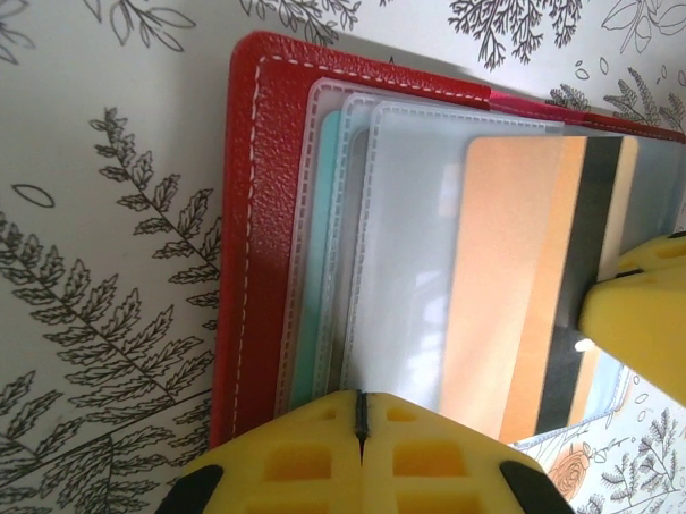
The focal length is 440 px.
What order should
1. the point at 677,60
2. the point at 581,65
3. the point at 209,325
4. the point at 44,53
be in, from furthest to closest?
1. the point at 677,60
2. the point at 581,65
3. the point at 209,325
4. the point at 44,53

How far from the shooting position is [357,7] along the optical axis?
81 mm

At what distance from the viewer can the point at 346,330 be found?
3.38 inches

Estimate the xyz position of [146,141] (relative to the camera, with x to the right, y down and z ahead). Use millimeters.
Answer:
(-31, -18, 69)

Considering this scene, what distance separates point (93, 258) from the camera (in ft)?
0.227

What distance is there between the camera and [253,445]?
0.230 feet

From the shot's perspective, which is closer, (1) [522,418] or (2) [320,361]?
(2) [320,361]

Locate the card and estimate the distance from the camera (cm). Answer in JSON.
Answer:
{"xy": [513, 286], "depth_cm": 10.5}

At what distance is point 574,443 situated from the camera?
6.64 inches

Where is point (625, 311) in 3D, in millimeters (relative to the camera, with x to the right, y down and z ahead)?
(72, 14, 111)

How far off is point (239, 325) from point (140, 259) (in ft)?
0.064

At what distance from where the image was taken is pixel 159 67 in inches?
2.65

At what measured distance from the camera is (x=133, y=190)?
0.229 ft

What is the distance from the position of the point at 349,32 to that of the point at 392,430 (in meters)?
0.072

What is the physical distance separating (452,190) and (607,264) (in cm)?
6.4

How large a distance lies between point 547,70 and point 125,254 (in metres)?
0.107

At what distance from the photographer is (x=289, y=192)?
0.074 m
